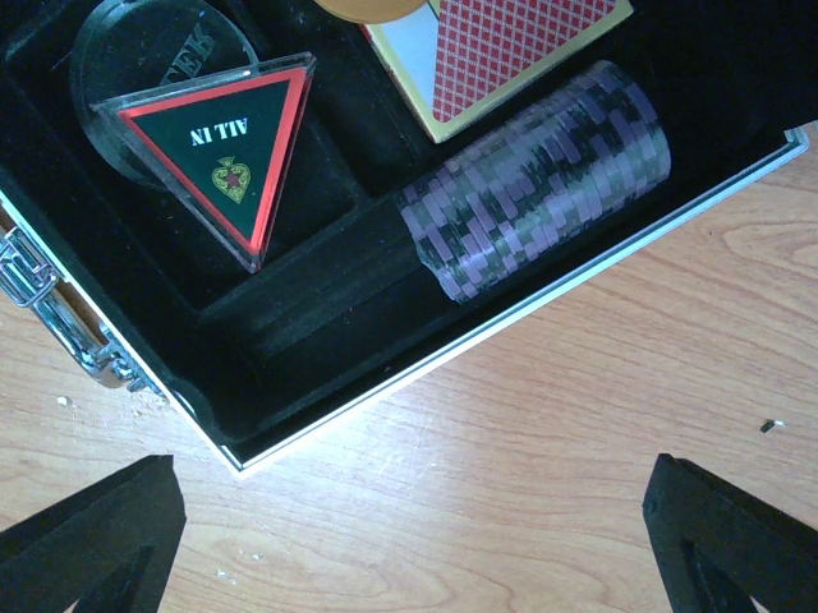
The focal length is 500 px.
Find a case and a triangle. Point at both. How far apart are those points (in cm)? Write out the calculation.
Case: pixel (265, 354), depth ≈ 19.3 cm
Triangle: pixel (217, 139), depth ≈ 15.7 cm
Offset across the image ≈ 7.1 cm
Depth offset = 19.3 - 15.7 = 3.6 cm
Straight-line distance = √(offset across the image² + depth offset²) = √(7.1² + 3.6²) = 8.0 cm
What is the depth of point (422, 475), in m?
0.212
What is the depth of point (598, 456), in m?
0.206
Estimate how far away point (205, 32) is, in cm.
15.6
